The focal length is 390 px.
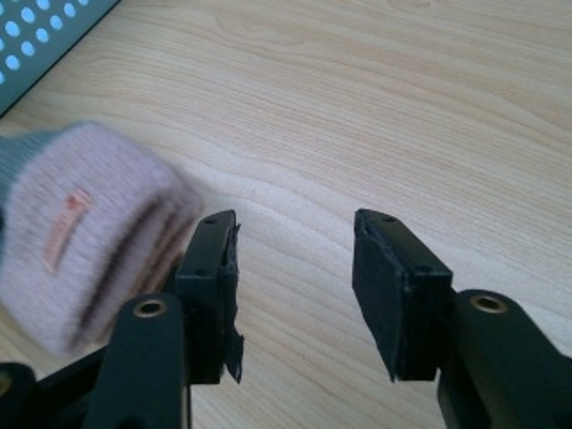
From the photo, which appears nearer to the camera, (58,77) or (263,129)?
(263,129)

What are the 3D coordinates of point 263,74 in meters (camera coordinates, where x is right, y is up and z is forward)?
(-0.015, 0.092, 0.254)

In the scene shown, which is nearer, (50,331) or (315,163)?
(50,331)

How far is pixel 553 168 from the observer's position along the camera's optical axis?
195 millimetres

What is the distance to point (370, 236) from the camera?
0.09 m

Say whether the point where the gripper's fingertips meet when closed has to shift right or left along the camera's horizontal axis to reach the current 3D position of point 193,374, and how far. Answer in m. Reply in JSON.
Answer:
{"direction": "left", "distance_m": 0.020}

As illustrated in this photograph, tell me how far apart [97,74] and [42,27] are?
0.05 metres

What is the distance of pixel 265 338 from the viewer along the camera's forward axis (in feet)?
0.56

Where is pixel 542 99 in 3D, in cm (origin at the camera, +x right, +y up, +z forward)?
(13.8, 6.2, 21.7)

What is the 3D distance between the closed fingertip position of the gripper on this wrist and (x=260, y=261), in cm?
7.8

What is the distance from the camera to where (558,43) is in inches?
9.25

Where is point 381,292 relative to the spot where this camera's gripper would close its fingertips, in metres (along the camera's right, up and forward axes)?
(0.018, -0.010, -0.029)

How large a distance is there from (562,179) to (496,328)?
0.540ft

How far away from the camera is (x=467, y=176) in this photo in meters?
0.20

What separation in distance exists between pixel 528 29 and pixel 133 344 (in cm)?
28.6

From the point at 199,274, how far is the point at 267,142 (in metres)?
0.16

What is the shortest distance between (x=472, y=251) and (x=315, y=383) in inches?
3.59

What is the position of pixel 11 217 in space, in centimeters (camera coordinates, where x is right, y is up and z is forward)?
(-10.7, -0.1, 14.5)

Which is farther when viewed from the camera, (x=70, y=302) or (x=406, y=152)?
(x=406, y=152)

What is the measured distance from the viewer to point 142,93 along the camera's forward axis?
0.849 feet

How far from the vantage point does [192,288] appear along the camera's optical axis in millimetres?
70

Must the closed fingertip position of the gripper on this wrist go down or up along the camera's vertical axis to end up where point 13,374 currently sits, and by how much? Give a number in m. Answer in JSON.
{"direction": "down", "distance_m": 0.017}

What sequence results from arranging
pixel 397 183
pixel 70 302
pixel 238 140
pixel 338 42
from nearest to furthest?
pixel 70 302
pixel 397 183
pixel 238 140
pixel 338 42

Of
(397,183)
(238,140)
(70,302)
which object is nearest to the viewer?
(70,302)

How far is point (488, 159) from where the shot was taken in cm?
20.2

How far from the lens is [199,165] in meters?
0.22

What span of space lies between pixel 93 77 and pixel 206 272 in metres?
0.26
